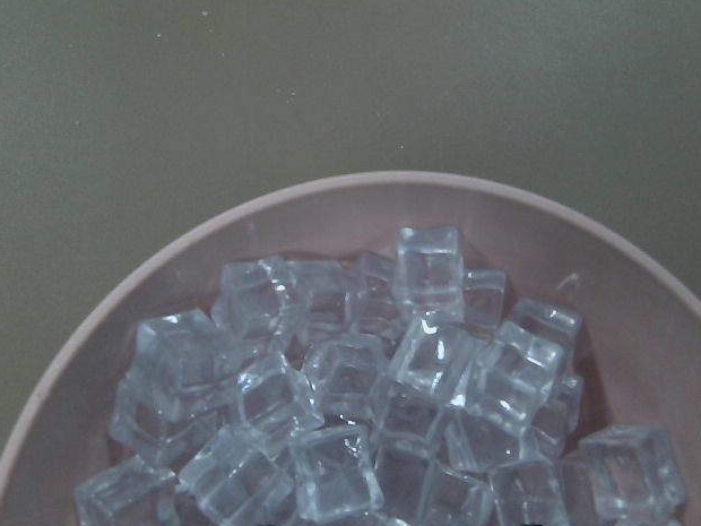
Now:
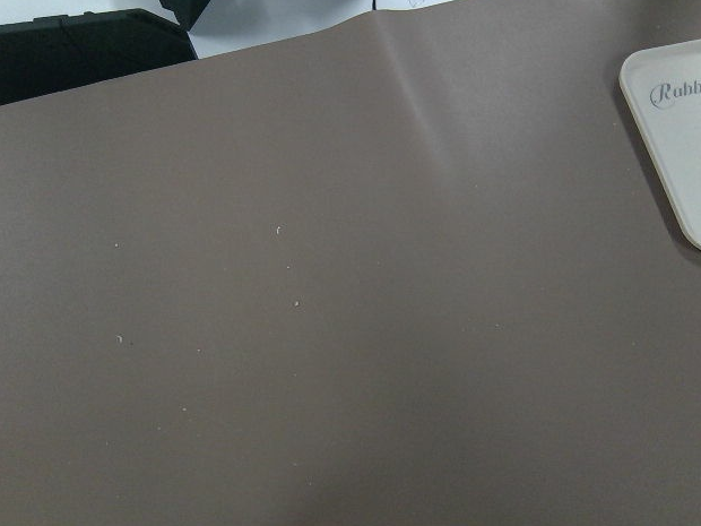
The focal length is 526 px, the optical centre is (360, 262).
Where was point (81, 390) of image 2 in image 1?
out of view
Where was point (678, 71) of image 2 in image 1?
out of view
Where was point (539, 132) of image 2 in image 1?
out of view
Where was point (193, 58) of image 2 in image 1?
out of view
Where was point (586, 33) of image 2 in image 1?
out of view
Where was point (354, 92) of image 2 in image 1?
out of view
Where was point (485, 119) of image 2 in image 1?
out of view
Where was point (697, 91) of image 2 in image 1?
out of view
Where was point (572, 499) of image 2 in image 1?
out of view
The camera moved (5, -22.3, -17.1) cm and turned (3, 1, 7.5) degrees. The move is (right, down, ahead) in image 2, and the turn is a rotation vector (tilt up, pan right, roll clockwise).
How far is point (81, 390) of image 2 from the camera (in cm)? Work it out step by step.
Match in image 1: out of view, so can't triangulate
Depth by eye ≈ 44.3 cm
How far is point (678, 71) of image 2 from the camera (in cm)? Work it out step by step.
Match in image 1: out of view, so can't triangulate
Depth by eye ≈ 53.3 cm
